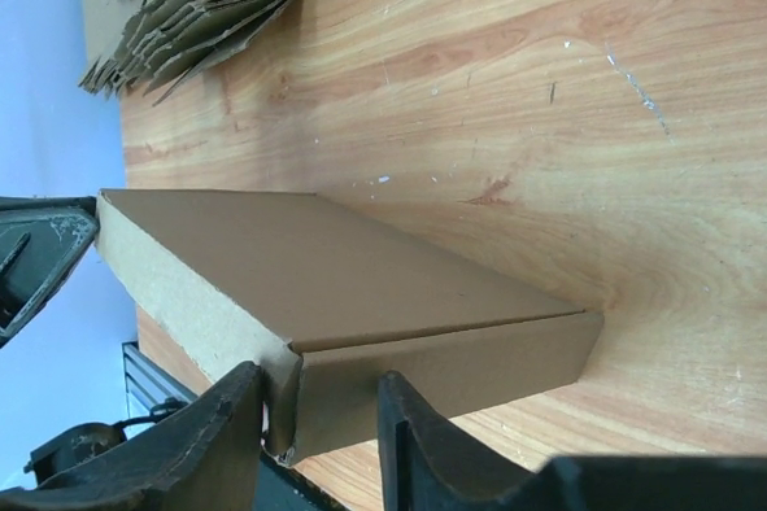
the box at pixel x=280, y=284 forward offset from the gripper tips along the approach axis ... 0.04 metres
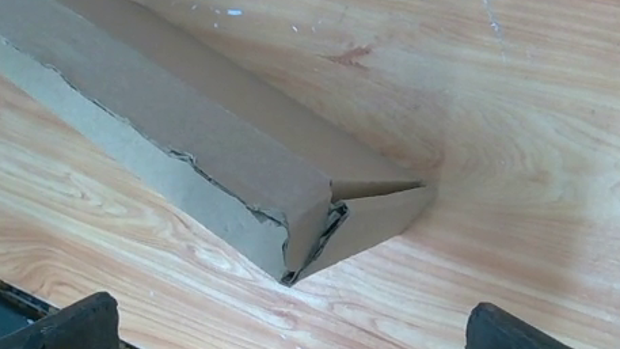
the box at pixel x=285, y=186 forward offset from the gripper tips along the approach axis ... 0.03 metres
